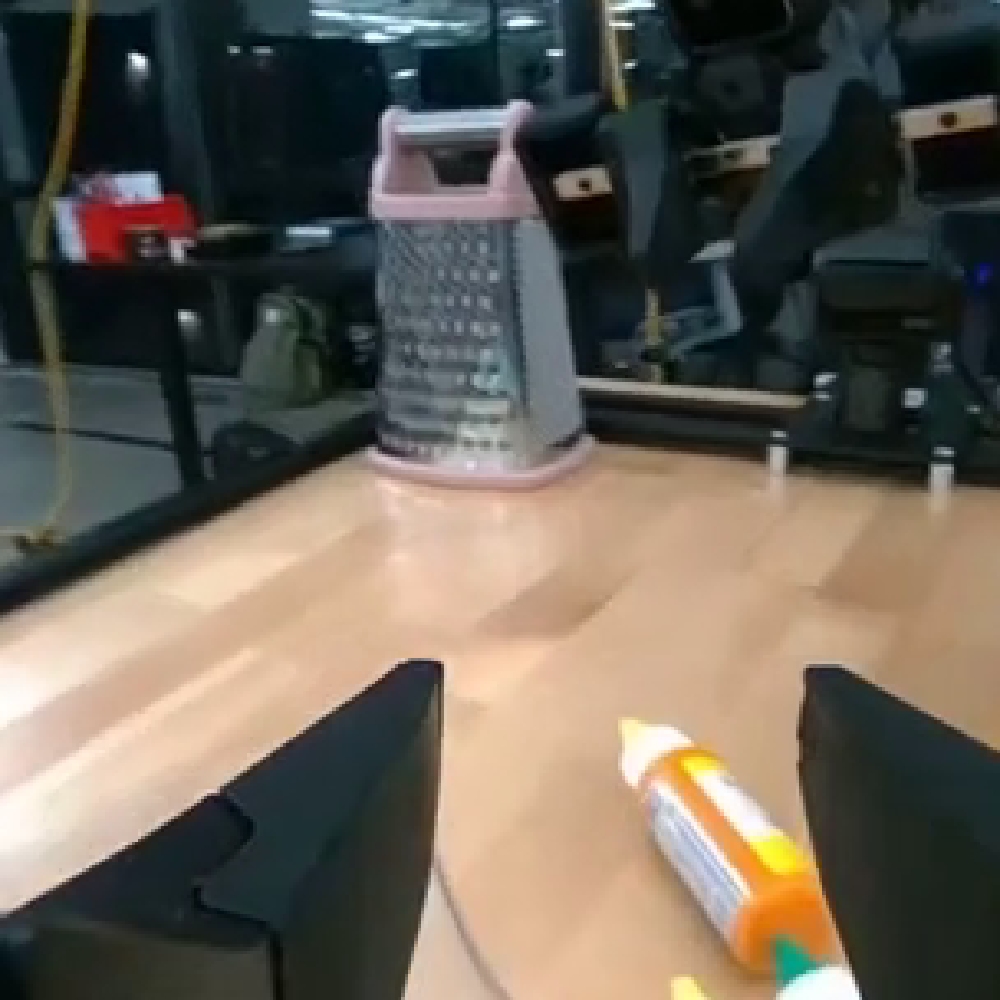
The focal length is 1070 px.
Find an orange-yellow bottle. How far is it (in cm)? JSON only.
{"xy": [745, 870], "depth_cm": 30.9}
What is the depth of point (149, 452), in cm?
362.3
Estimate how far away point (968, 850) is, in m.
0.073
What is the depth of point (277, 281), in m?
2.614
